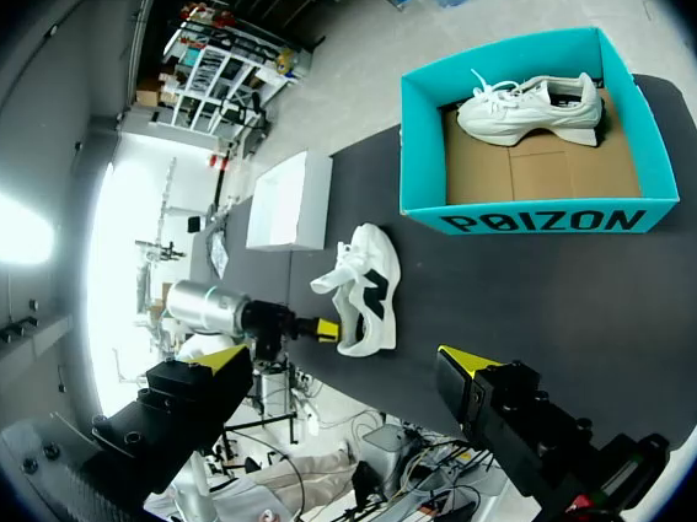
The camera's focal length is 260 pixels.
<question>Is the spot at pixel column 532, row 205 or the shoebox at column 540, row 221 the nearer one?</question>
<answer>spot at pixel column 532, row 205</answer>
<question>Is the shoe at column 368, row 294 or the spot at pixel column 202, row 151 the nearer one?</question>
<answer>shoe at column 368, row 294</answer>
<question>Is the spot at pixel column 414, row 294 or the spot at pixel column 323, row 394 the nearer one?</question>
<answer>spot at pixel column 414, row 294</answer>
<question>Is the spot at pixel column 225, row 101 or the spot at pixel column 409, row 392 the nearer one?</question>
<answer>spot at pixel column 409, row 392</answer>
